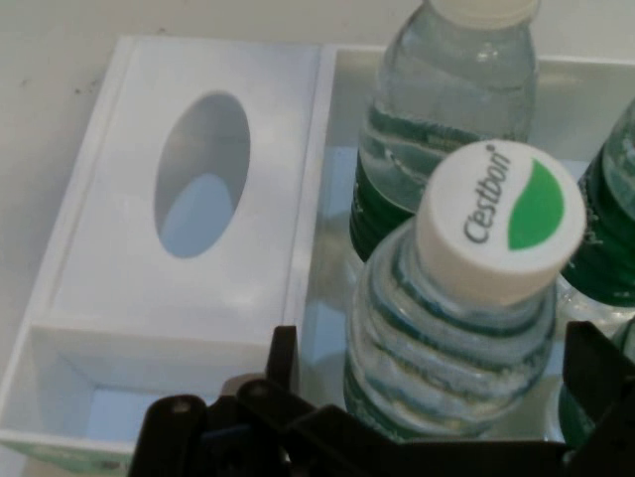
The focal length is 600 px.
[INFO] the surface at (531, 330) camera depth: 15.0 centimetres
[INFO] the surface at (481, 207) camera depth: 12.0 centimetres
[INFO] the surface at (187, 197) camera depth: 33.4 centimetres
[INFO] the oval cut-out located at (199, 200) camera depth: 33.7 centimetres
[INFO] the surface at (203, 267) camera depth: 23.7 centimetres
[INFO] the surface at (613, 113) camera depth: 30.9 centimetres
